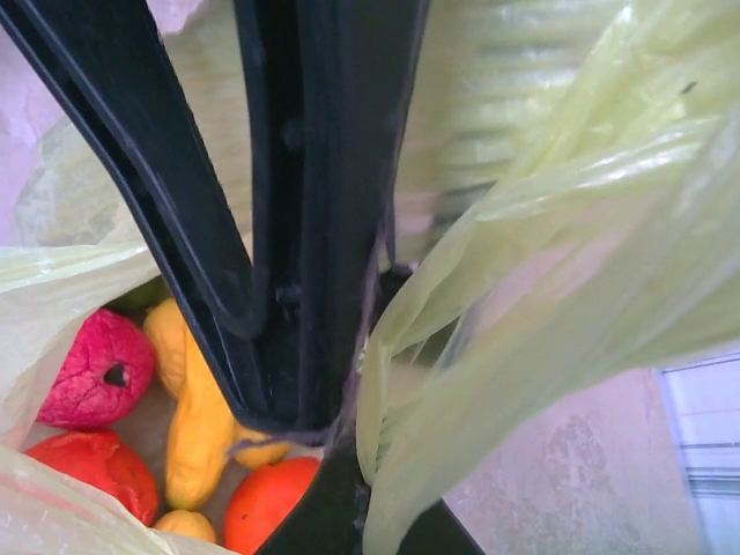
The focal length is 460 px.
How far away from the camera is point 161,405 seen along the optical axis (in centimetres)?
29.1

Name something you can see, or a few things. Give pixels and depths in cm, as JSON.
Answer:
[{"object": "fake fruits", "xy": [197, 416], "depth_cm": 27.0}]

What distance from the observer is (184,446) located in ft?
0.88

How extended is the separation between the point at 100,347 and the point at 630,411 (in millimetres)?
505

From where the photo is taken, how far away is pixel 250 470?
0.961 feet

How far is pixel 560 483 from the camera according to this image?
408 millimetres

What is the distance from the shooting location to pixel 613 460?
0.45 metres

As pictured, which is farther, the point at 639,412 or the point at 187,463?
the point at 639,412

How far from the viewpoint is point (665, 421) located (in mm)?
509

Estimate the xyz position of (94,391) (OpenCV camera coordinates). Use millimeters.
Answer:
(-156, 67, 258)

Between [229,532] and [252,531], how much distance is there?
0.054 feet

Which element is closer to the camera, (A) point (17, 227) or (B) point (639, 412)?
(A) point (17, 227)

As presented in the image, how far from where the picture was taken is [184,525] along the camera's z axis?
0.25 metres

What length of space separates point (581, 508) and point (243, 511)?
0.31 metres

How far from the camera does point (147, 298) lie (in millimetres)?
308

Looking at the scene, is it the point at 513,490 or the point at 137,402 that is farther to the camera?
the point at 513,490

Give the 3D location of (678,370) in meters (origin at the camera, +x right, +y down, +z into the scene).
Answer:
(0.379, 0.117, 0.550)

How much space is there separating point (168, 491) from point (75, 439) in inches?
2.37
